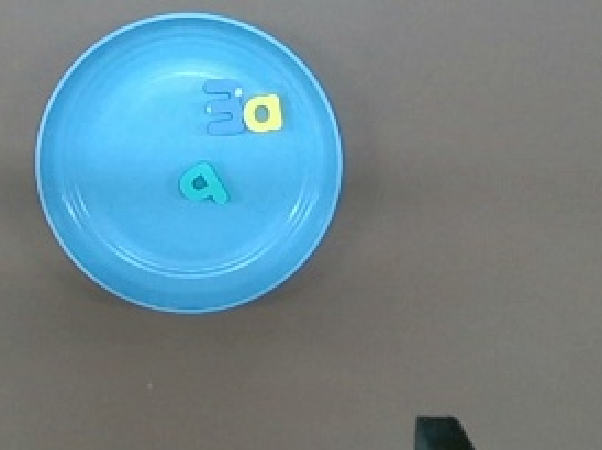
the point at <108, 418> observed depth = 611 mm
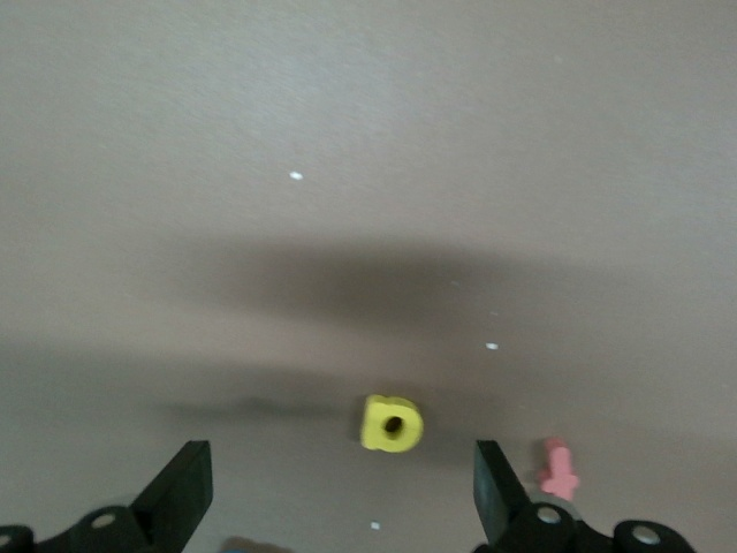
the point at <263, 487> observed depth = 213 mm
